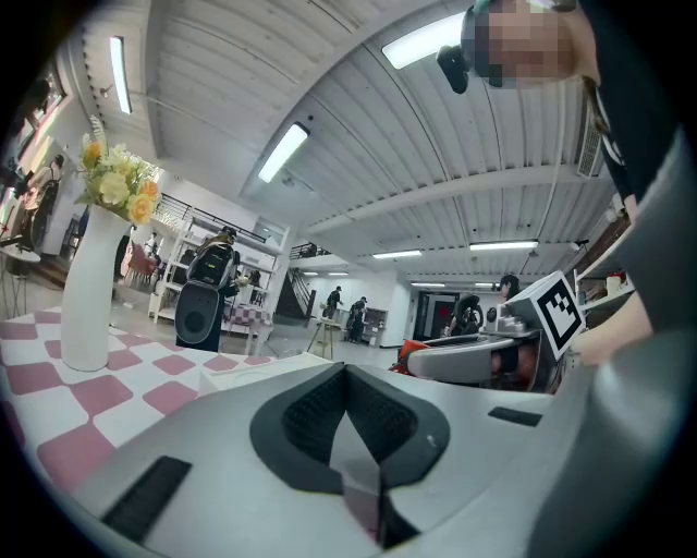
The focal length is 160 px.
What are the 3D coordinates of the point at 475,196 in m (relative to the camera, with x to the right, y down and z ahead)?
(1.909, -1.221, 1.991)

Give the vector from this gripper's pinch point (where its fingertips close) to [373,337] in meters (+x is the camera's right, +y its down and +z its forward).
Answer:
(0.720, 1.827, 4.799)

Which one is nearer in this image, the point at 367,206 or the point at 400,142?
the point at 400,142

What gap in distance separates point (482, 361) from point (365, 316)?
17.145ft

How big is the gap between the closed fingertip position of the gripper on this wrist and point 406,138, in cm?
225.6

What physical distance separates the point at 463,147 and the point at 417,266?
380.9cm

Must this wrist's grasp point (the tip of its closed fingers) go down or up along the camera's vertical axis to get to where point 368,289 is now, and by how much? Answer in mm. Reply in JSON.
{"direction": "down", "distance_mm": 341}

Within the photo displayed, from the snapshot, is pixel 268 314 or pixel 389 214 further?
pixel 389 214

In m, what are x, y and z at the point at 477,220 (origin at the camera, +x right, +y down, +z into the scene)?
(2.327, -1.026, 2.463)

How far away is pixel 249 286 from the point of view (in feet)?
5.856

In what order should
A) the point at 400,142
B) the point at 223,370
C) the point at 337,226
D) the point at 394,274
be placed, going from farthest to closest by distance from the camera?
the point at 394,274 → the point at 337,226 → the point at 400,142 → the point at 223,370

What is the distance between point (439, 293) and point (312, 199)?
4737 millimetres

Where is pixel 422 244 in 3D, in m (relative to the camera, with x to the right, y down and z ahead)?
(1.756, -0.785, 3.758)

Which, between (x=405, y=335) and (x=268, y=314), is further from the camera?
(x=405, y=335)

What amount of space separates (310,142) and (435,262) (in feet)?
13.603

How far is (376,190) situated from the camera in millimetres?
2477

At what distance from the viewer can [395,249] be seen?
168.84 inches

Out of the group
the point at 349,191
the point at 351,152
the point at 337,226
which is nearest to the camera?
the point at 351,152

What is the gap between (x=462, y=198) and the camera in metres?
2.136

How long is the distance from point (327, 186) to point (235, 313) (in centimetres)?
238.6

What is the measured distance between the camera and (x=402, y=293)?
5051mm

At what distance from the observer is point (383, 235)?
12.465 ft

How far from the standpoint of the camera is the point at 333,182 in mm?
2491

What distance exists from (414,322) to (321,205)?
4.507 m

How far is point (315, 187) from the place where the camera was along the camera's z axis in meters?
2.693

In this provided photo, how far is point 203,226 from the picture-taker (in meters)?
2.423

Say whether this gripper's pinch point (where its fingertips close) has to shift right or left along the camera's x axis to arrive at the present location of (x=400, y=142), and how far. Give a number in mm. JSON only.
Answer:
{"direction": "right", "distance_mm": 590}
